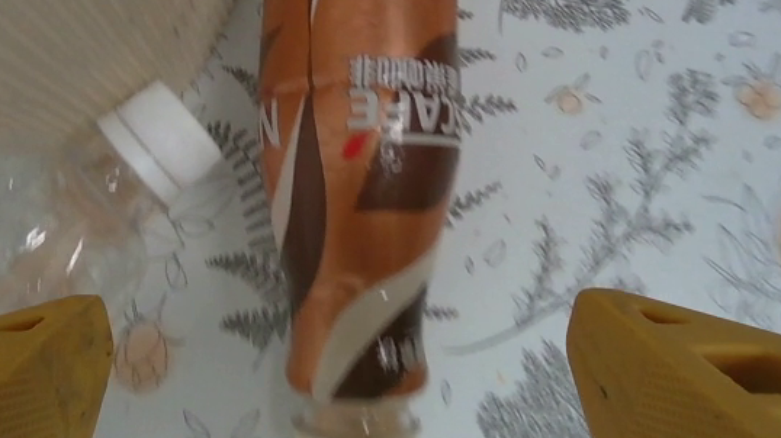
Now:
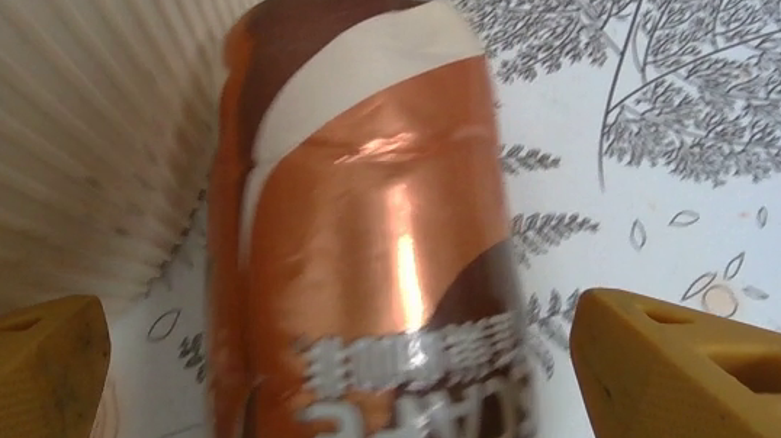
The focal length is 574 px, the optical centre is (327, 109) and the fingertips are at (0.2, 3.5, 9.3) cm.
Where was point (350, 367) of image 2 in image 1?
[374, 70]
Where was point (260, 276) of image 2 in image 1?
[324, 22]
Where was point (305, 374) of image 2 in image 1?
[349, 71]
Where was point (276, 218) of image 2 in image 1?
out of view
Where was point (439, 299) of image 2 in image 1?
[422, 47]
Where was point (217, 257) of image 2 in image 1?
[292, 21]
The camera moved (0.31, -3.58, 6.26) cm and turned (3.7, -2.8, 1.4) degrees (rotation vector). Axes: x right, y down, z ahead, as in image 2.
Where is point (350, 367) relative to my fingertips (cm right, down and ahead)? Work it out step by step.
In image 1: (374, 70)
Lens distortion: small
Corrected for the turn = (374, 70) rotated by (-3.7, 2.8, -1.4) degrees = (402, 106)
Disparity in y = 106 − 367 = -261 px
Pixels from centre = 106 − 109 = -3 px
Depth = (focal length × move down − pixels from centre × move ahead) / disparity = (574 × (-3.58) − (-3) × 6.26) / (-261) = (-2054.92 − (-18.78)) / (-261) = -2036.14 / (-261) = 7.8 cm
Right of the camera = (x − centre x) × depth / focal length = (350 − 327) × 7.8 / 574 = 0.3 cm
Down from the camera = (y − centre y) × depth / focal length = (367 − 109) × 7.8 / 574 = 3.5 cm
From the fingertips = (right, down, depth) − fingertips = (0.3, 3.5, 7.8) − (0.2, 3.5, 9.3) = (0.1, 0.0, -1.5) cm
Would closing now pinch that exact spot? yes
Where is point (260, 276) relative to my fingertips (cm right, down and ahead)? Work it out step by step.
In image 1: (324, 22)
Lens distortion: small
Corrected for the turn = (324, 22) rotated by (-3.7, 2.8, -1.4) degrees = (350, 59)
Disparity in y = 59 − 276 = -217 px
Pixels from centre = 59 − 109 = -50 px
Depth = (focal length × move down − pixels from centre × move ahead) / disparity = (574 × (-3.58) − (-50) × 6.26) / (-217) = (-2054.92 − (-313)) / (-217) = -1741.92 / (-217) = 8.0 cm
Right of the camera = (x − centre x) × depth / focal length = (260 − 327) × 8.0 / 574 = -0.9 cm
Down from the camera = (y − centre y) × depth / focal length = (276 − 109) × 8.0 / 574 = 2.3 cm
From the fingertips = (right, down, depth) − fingertips = (-0.9, 2.3, 8.0) − (0.2, 3.5, 9.3) = (-1.1, -1.2, -1.3) cm
Would closing now pinch that exact spot? maybe
